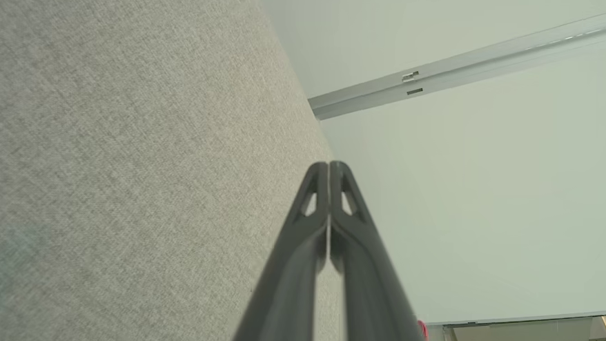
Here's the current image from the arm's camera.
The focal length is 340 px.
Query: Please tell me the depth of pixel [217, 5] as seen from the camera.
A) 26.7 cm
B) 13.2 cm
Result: A
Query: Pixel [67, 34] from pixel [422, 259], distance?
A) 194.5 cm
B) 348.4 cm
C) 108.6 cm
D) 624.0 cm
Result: C
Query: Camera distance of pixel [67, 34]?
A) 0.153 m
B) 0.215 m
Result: A
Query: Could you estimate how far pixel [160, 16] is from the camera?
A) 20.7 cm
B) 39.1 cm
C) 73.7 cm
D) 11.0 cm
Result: A
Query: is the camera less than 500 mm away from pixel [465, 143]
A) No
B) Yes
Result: A
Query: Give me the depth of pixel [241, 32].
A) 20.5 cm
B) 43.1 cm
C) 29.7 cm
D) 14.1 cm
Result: C
